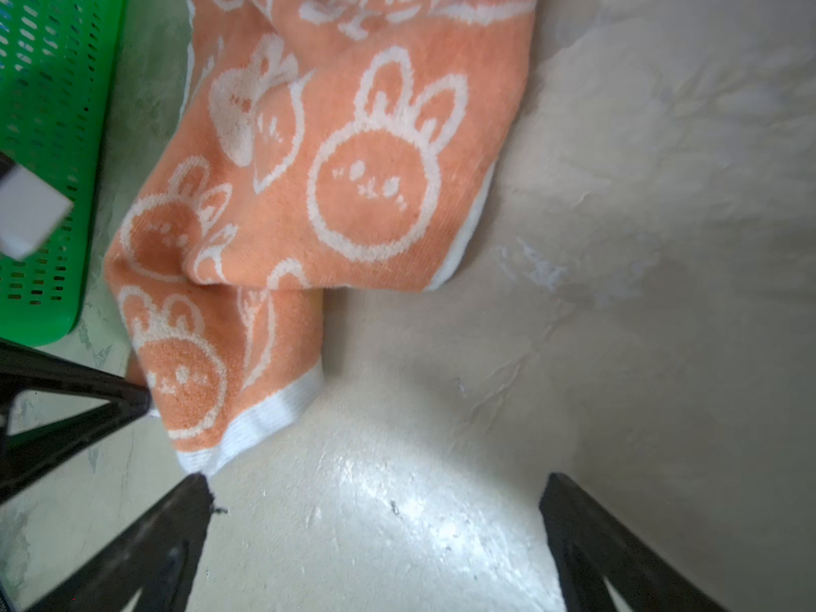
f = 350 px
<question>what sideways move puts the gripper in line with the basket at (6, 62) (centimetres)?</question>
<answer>Left by 23.4cm</answer>
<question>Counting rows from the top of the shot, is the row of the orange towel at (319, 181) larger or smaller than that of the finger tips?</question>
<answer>Smaller</answer>
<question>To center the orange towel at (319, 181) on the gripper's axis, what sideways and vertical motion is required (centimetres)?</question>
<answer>Left by 2.0cm, up by 6.7cm</answer>
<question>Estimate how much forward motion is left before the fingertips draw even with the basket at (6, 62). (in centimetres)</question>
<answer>20.2cm</answer>
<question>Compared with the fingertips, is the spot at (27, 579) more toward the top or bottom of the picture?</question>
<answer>Bottom</answer>
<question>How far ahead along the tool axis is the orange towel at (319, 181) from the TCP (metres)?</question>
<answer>0.075m</answer>
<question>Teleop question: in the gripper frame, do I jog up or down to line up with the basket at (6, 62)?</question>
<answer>Up</answer>
